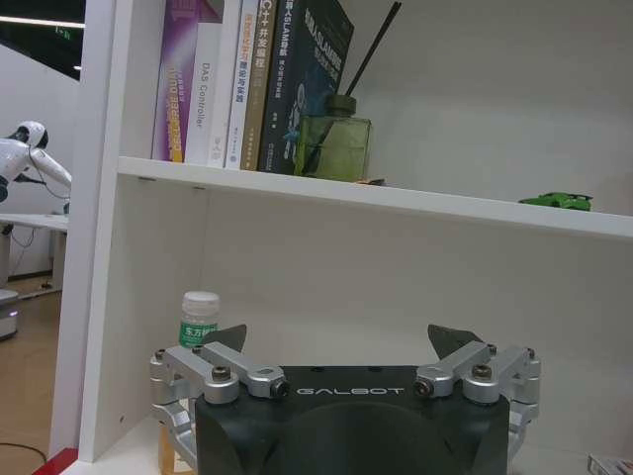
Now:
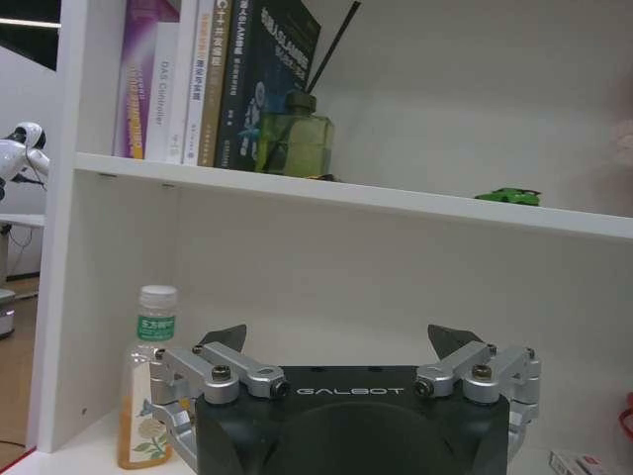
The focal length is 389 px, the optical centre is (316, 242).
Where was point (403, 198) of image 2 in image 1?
[460, 203]
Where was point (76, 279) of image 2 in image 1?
[117, 285]
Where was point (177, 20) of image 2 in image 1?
[218, 20]
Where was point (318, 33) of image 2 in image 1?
[352, 33]
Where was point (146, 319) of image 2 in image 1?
[190, 326]
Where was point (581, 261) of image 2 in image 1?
[617, 264]
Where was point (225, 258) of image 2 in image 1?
[254, 262]
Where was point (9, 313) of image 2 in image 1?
[12, 314]
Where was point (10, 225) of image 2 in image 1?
[11, 225]
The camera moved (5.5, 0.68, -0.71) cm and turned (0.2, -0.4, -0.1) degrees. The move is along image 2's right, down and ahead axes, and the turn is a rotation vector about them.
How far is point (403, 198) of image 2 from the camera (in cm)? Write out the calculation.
Same point in image 1: (460, 203)
Lens distortion: small
Without the rotation = (460, 203) rotated by (-0.2, 0.4, 0.1) degrees = (463, 205)
Parallax in x = 463 − 403 = 60 px
Pixels from centre = 463 − 316 = 147 px
Depth = (focal length × move right − pixels from centre × move ahead) / parallax = (389 × 5.5 − 147 × (-0.71)) / 60 = (2139.5 − (-104.37)) / 60 = 2243.87 / 60 = 37.4 cm
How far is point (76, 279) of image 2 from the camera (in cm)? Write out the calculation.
Same point in image 1: (117, 285)
Lens distortion: small
Without the rotation = (117, 285) rotated by (-0.2, 0.4, 0.1) degrees = (120, 286)
Parallax in x = 120 − 76 = 44 px
Pixels from centre = 120 − 316 = -196 px
Depth = (focal length × move right − pixels from centre × move ahead) / parallax = (389 × 5.5 − (-196) × (-0.71)) / 44 = (2139.5 − 139.16) / 44 = 2000.34 / 44 = 45.5 cm
